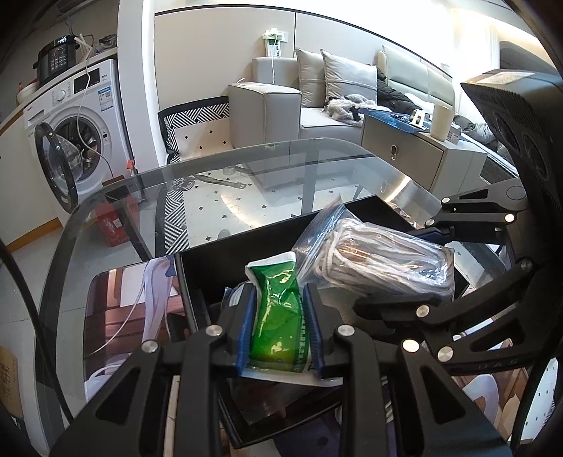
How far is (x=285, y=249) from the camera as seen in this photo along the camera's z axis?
0.565 feet

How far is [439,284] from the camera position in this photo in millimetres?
100

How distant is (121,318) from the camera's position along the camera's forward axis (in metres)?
0.158

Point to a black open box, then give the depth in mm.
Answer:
(225, 257), 150 mm

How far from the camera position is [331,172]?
1.383 feet

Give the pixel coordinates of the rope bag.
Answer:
(373, 257)

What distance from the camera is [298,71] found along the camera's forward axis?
1.216 metres

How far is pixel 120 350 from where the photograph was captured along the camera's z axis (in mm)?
134

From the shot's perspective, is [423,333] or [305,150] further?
[305,150]

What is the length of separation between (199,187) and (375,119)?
2.533ft

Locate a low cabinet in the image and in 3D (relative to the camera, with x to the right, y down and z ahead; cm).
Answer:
(415,155), at (49.9, -29.0, 64.6)

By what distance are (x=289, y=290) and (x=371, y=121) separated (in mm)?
922

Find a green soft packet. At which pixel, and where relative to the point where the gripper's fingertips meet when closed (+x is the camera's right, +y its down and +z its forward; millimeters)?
[278,316], offset (-1, 5, -32)

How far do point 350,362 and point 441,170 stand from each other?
0.786m

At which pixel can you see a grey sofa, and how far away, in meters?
(281, 105), 0.828 meters

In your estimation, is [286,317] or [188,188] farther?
[188,188]

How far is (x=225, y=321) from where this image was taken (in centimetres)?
8.7

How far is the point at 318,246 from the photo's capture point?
0.147 meters

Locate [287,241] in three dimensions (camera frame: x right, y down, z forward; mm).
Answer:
(6, 6, 168)

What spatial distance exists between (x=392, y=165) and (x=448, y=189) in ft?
0.902

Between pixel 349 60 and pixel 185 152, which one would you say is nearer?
pixel 349 60

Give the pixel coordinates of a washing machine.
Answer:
[74,123]

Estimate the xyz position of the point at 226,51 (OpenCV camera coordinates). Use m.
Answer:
(-0.380, -1.278, 1.080)
